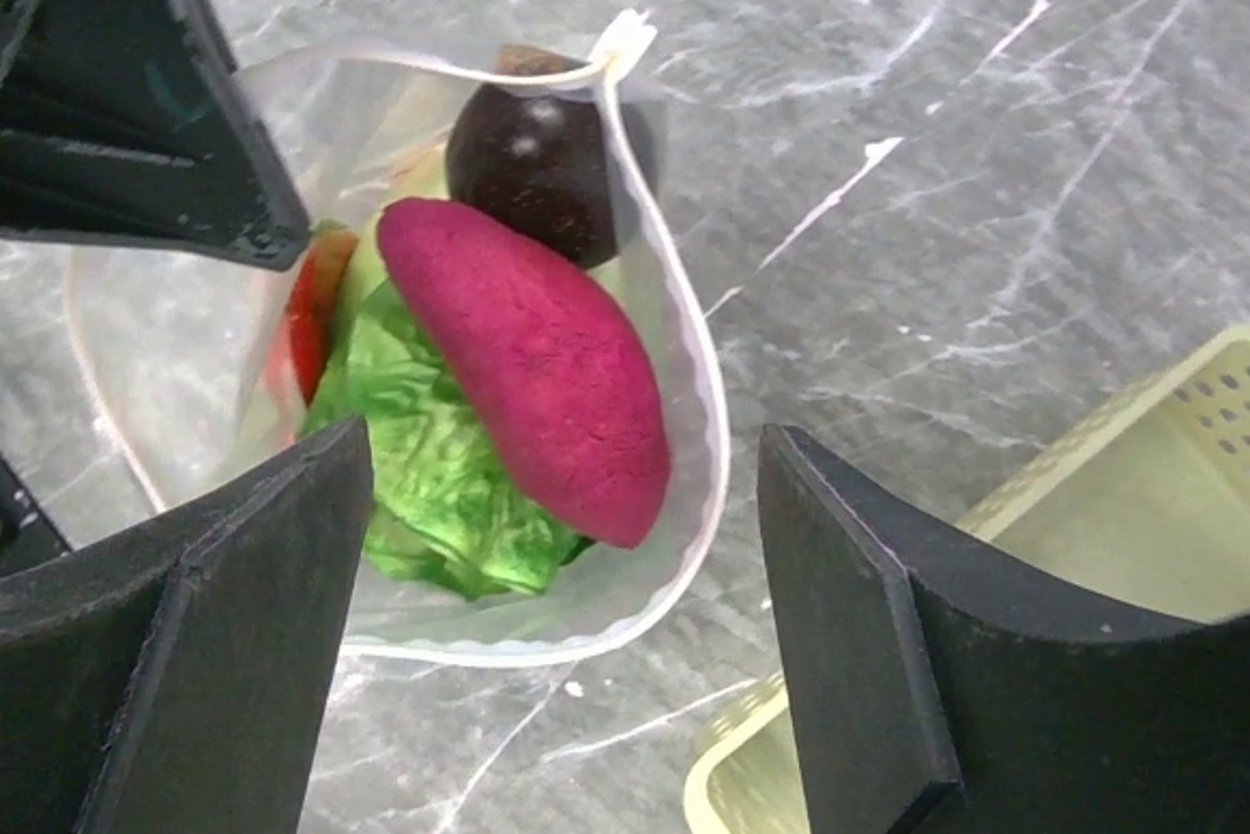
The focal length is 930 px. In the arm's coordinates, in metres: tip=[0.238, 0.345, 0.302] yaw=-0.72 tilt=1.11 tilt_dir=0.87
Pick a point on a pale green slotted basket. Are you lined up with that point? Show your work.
Pale green slotted basket: pixel (1225, 489)
Spot straight below the gripper: (596, 485)
Gap right in the image ≈ 0.283 m
Gap up in the image ≈ 0.013 m
Image right, in the arm's axes = (cos(yaw), sin(yaw)) = (cos(-0.72), sin(-0.72)) = (0.752, -0.659)
Image up, in the arm's axes = (-sin(yaw), cos(yaw)) = (0.659, 0.752)
Move = gap right × image right + gap up × image up = 0.283 × (0.752, -0.659) + 0.013 × (0.659, 0.752) = (0.221, -0.177) m
New position = tip + move = (0.238, 0.345) + (0.221, -0.177) = (0.459, 0.168) m
Length of the move = √(0.221² + (-0.177)²) = 0.283 m
Lined up (within 0.02 m)? 0.283 ≥ 0.02, so no
